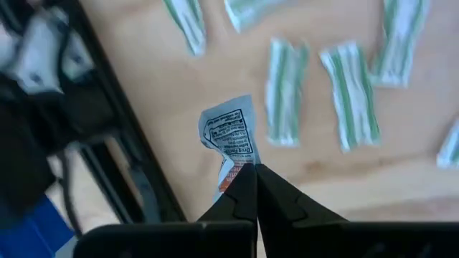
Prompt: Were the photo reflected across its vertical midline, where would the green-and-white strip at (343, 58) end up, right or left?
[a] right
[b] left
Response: b

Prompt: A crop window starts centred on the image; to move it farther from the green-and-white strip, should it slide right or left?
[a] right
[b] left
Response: b

